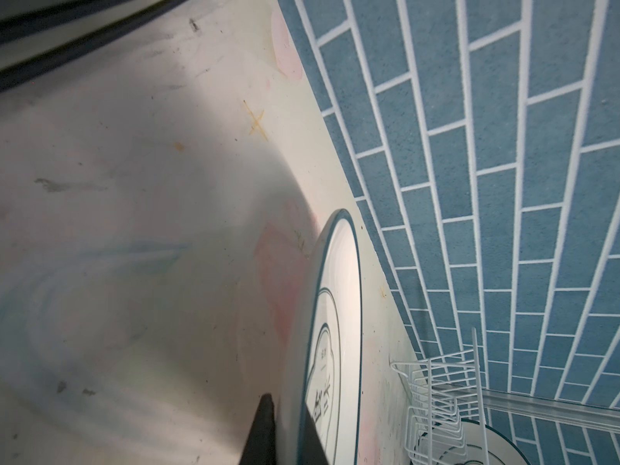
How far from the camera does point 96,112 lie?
0.099 meters

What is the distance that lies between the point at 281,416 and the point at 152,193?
0.339 feet

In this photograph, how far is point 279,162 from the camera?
21.3 centimetres

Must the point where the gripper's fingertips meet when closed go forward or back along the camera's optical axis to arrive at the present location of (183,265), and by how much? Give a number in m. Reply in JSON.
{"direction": "forward", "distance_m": 0.035}

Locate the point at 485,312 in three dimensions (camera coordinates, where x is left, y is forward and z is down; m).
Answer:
(-0.309, 0.498, 0.136)

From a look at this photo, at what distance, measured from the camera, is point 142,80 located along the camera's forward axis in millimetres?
119

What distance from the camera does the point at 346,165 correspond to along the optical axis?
36.9 cm

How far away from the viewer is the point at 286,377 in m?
0.071

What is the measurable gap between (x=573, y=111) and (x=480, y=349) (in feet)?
1.539

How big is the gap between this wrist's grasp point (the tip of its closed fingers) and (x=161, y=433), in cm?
6.0

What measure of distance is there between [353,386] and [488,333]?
18.64 inches

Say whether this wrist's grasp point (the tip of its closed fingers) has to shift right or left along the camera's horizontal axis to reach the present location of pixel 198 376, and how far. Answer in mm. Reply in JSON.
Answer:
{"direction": "left", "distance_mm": 45}

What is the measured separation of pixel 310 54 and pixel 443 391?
81.0 cm

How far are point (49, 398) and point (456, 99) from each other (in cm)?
36.1

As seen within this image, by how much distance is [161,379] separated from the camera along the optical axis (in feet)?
0.343

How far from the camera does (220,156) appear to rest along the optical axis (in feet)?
0.514

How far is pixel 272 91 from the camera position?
218 mm

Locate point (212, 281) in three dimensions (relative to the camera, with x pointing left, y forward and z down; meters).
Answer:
(0.055, 0.137, 0.026)

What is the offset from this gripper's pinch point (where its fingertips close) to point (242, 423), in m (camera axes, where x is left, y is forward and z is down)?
(0.028, 0.053, 0.047)

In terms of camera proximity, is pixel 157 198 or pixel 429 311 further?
pixel 429 311

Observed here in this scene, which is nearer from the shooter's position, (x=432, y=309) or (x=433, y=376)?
(x=432, y=309)

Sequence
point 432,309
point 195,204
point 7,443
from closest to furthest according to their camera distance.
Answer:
point 7,443 < point 195,204 < point 432,309

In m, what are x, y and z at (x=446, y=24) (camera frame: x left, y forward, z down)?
(-0.115, 0.257, -0.167)

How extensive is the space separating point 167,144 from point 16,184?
0.062 metres

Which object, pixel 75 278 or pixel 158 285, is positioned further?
pixel 158 285

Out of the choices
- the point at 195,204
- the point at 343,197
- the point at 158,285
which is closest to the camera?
the point at 158,285

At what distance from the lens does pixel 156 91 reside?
125mm
